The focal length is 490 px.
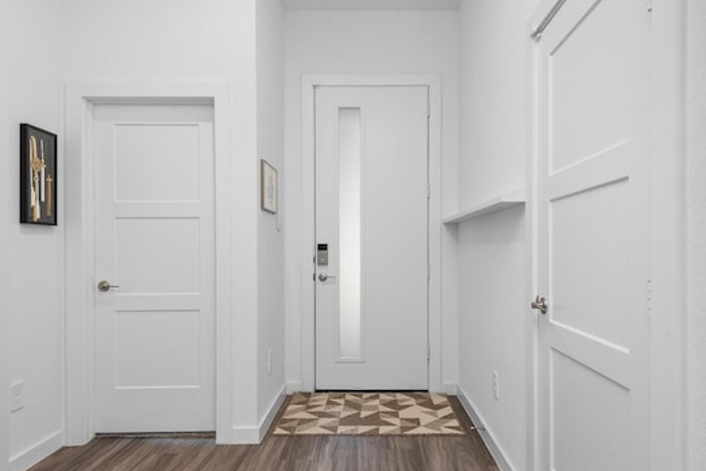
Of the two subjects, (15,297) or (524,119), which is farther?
(15,297)

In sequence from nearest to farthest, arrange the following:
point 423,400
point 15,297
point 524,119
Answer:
point 524,119 < point 15,297 < point 423,400

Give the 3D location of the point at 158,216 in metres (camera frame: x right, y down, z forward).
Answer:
(-1.11, -0.11, 2.83)

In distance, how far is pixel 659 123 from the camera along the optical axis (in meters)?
1.01

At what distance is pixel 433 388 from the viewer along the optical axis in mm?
3574

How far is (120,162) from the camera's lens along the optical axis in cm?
284

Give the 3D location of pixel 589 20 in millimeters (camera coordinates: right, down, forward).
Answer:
(706, -639, 1442)

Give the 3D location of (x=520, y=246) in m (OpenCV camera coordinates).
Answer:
(0.73, 0.05, 2.08)

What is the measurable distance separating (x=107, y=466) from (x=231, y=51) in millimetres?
2263

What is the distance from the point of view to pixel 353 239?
12.0 ft

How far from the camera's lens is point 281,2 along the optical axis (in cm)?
357

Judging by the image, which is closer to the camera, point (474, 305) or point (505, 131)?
point (505, 131)

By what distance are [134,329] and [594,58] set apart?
8.66ft

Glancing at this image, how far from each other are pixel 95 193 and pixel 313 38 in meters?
1.91

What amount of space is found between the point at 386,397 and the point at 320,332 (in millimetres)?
679

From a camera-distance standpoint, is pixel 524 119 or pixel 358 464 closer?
pixel 524 119

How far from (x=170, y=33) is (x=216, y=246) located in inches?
47.8

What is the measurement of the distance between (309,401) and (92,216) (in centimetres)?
183

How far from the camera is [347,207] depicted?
3.67 metres

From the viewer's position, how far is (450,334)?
3.61 meters

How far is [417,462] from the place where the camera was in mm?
2385

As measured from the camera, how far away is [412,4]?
140 inches

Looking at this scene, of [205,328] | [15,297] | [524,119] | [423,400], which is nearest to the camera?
[524,119]
